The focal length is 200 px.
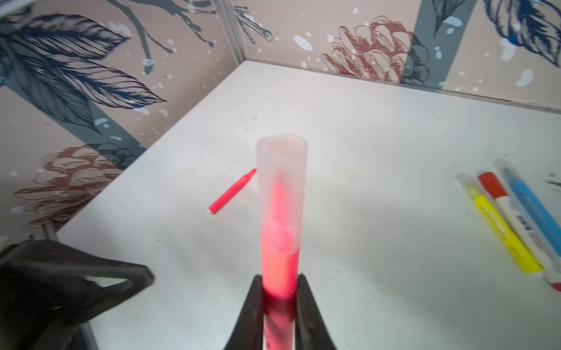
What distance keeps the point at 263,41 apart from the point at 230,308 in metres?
0.699

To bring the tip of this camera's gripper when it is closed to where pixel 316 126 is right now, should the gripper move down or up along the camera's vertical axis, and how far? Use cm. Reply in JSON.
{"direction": "up", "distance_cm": 14.8}

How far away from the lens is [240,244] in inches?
13.41

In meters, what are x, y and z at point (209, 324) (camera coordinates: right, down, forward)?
(-0.102, 0.208, 0.287)

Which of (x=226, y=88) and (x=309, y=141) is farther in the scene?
(x=226, y=88)

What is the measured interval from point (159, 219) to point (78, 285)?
29.2 centimetres

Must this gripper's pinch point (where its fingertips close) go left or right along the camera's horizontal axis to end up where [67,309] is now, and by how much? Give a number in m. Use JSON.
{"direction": "left", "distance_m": 0.152}

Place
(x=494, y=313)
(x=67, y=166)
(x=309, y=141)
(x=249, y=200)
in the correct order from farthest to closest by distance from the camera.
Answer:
(x=67, y=166) → (x=309, y=141) → (x=249, y=200) → (x=494, y=313)

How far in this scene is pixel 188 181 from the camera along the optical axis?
0.453m

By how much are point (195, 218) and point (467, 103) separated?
0.575 m

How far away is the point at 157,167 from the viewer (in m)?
0.507

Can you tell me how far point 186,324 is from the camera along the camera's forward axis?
0.965 feet

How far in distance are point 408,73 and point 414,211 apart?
33.4 centimetres

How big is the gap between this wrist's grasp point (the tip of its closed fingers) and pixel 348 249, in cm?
23.4

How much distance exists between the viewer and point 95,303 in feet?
0.471

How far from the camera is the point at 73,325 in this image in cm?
14.6

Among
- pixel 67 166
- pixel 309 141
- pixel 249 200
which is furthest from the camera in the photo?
pixel 67 166

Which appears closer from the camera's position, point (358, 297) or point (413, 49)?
point (358, 297)

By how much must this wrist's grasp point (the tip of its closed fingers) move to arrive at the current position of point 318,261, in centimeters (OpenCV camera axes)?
(5.9, 7.6, 20.3)

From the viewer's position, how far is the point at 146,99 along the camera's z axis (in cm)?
57.3

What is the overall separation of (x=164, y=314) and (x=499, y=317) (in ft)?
1.447

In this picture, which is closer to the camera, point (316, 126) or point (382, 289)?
point (382, 289)

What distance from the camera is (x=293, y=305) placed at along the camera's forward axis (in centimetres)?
7.5

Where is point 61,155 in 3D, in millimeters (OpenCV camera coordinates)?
(-529, -39, 476)

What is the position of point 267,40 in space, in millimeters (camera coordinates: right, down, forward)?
(-41, -404, 646)

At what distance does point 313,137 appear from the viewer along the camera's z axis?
432 millimetres

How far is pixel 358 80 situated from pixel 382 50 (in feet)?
0.255
